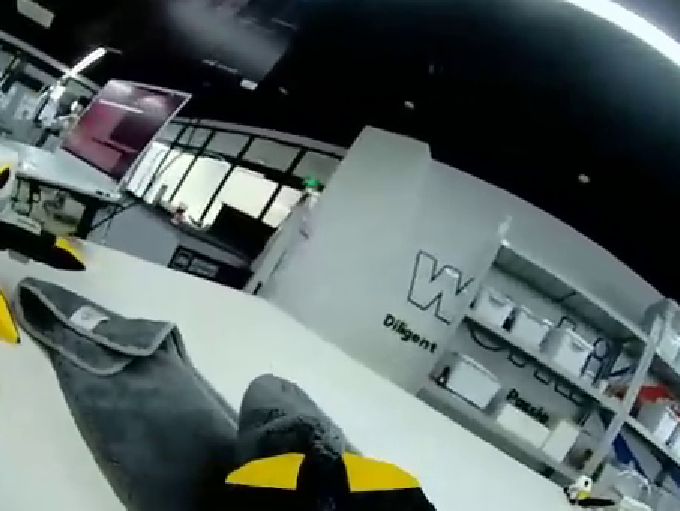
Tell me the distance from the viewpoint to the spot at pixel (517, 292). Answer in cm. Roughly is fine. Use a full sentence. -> Measured from the camera, the spot at pixel (517, 292) is 246 cm away.
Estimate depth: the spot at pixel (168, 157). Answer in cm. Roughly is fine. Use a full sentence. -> Looking through the camera, the spot at pixel (168, 157) is about 512 cm away.
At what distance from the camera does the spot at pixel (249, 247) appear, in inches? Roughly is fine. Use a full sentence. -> Seen from the camera, the spot at pixel (249, 247) lies at a depth of 149 in.
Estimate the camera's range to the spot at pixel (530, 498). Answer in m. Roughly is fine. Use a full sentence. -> From where the picture was taken, the spot at pixel (530, 498) is about 0.47 m away.
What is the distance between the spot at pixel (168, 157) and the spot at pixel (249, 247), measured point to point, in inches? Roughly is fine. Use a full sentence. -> Taking depth into account, the spot at pixel (168, 157) and the spot at pixel (249, 247) are 120 in apart.
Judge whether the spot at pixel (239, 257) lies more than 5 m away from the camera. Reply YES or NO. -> NO
